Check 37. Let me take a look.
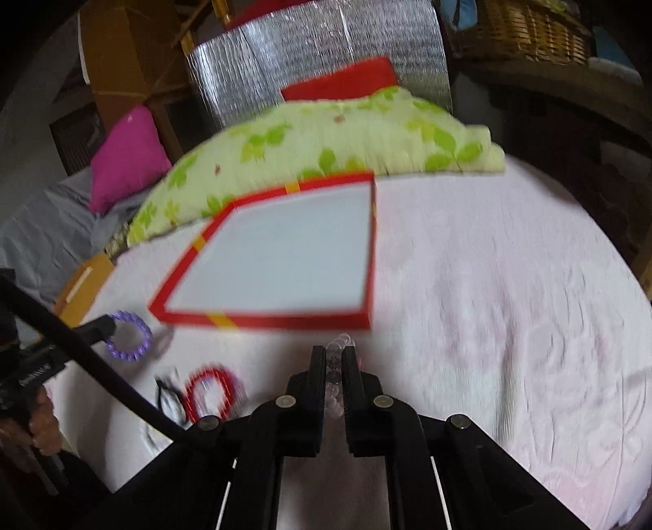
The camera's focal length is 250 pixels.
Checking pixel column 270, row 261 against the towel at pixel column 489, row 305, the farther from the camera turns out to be pixel column 270, row 261.
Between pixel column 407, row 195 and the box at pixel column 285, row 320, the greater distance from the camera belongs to pixel column 407, row 195.
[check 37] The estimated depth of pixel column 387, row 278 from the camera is 24 cm.
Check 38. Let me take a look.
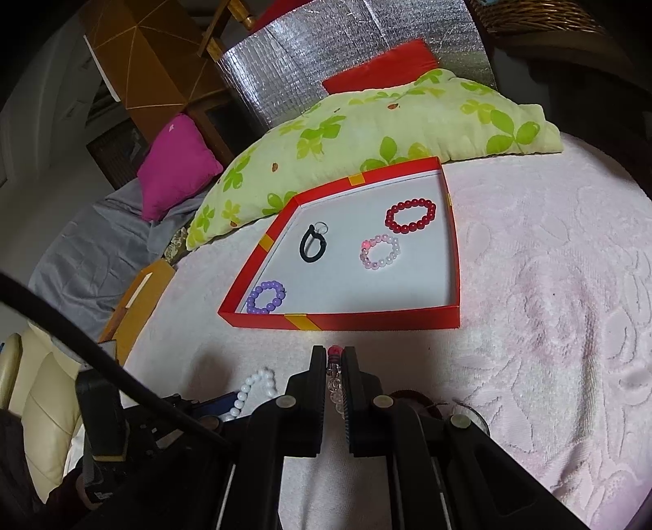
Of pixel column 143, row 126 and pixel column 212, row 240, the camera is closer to pixel column 212, row 240.
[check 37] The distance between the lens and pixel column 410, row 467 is 5 cm.
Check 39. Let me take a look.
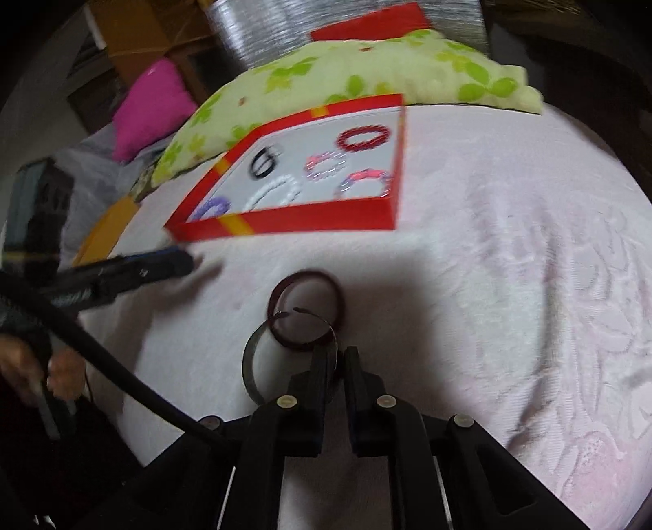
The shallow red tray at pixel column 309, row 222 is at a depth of 19 cm.
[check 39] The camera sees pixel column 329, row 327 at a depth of 14 cm.
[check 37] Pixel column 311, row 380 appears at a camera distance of 9 cm.
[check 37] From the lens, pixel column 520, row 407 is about 12 cm away.
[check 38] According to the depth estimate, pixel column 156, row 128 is 75 cm from the camera.
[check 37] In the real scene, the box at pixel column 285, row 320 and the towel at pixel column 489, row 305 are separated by 18 cm, point to point.
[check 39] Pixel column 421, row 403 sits 11 cm from the camera.
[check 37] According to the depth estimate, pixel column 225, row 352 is 22 cm from the camera.
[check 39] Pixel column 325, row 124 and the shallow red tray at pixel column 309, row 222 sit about 24 cm from each other.
